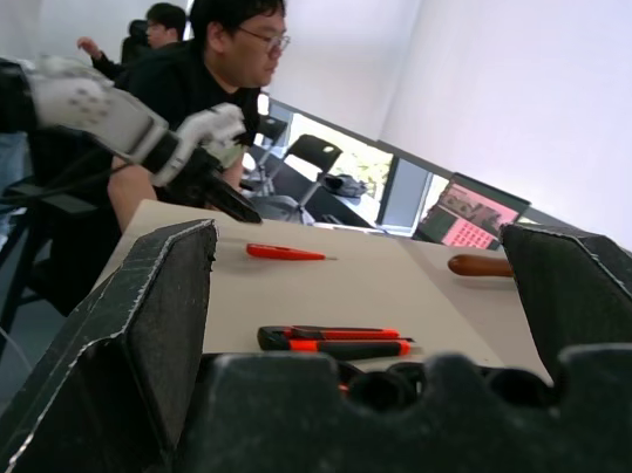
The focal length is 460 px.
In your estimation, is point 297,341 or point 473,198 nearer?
point 297,341

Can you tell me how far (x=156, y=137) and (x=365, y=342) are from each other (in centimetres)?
27.6

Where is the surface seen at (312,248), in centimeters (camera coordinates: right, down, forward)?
(-0.4, 1.5, 61.1)

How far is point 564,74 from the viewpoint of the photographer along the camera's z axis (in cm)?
102.7

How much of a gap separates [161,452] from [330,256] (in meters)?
0.530

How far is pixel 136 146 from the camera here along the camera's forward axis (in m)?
0.445

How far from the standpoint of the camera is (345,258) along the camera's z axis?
60.7cm

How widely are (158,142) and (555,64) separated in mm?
984

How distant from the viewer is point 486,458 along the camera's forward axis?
0.138 feet

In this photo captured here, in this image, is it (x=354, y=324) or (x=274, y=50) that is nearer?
(x=354, y=324)

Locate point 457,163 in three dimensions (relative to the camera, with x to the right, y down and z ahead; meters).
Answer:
(0.412, -0.214, 1.318)

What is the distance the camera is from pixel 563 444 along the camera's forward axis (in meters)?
0.043

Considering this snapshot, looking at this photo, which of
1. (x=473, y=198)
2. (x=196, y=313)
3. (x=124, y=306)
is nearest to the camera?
(x=124, y=306)

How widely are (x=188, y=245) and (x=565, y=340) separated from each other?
0.068 meters

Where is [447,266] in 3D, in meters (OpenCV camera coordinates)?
(0.192, 0.043, 0.670)

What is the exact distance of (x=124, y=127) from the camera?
433 mm

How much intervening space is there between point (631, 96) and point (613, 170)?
0.495ft

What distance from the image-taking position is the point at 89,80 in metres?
0.409

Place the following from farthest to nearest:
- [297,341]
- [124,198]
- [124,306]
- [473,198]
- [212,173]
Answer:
1. [473,198]
2. [124,198]
3. [212,173]
4. [297,341]
5. [124,306]

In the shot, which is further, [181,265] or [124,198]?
[124,198]

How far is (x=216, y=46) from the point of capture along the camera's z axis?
0.904 m

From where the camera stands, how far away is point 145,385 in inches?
2.48

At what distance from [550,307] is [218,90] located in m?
0.942
